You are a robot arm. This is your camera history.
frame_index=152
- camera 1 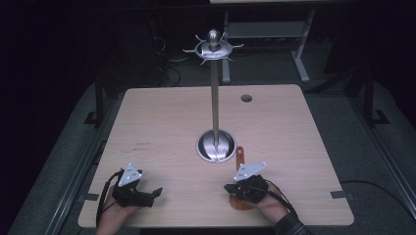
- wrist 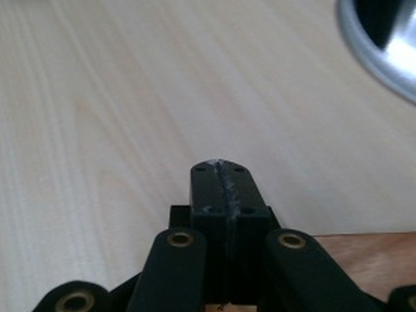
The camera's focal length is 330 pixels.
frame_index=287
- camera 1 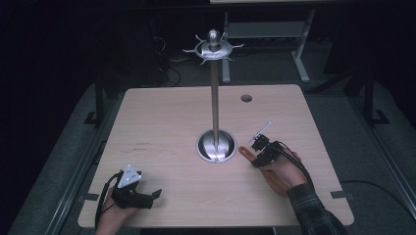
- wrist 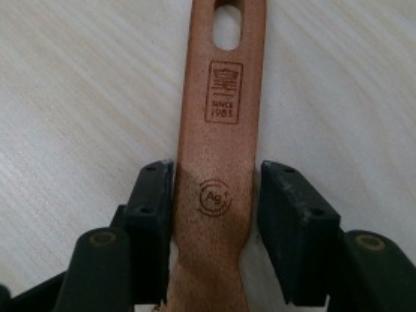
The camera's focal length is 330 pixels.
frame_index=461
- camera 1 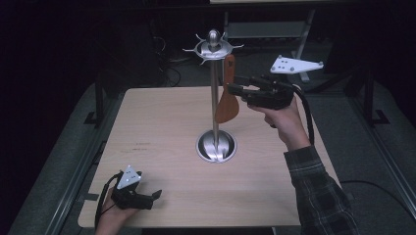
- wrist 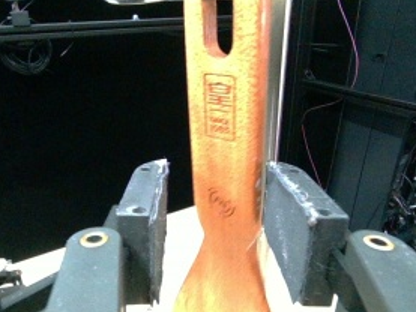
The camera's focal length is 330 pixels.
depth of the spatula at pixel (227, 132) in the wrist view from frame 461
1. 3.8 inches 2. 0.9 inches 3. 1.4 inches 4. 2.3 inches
1. 3.8 inches

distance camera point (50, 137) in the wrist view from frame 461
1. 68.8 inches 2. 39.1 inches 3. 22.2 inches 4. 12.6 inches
2. 39.1 inches

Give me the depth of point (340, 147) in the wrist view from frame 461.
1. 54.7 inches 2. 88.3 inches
1. 54.7 inches

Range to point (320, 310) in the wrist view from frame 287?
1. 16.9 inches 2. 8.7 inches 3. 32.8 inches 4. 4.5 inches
4. 4.5 inches

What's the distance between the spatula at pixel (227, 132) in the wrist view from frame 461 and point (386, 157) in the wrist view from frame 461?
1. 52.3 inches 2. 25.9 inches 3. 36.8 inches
1. 52.3 inches

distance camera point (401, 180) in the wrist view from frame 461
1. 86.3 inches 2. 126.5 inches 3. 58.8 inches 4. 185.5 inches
3. 58.8 inches

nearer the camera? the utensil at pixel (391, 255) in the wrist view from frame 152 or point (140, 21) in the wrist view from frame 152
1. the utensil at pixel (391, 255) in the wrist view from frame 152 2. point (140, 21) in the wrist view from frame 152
1. the utensil at pixel (391, 255) in the wrist view from frame 152

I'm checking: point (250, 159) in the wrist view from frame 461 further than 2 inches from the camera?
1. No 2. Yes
2. Yes

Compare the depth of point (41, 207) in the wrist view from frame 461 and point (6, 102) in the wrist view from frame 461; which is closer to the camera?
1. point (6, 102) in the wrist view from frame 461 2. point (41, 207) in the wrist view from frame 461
1. point (6, 102) in the wrist view from frame 461

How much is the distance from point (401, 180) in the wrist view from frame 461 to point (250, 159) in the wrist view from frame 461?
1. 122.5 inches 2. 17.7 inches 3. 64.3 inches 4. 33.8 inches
3. 64.3 inches

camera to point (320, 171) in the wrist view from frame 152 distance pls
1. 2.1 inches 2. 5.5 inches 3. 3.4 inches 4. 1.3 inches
2. 5.5 inches

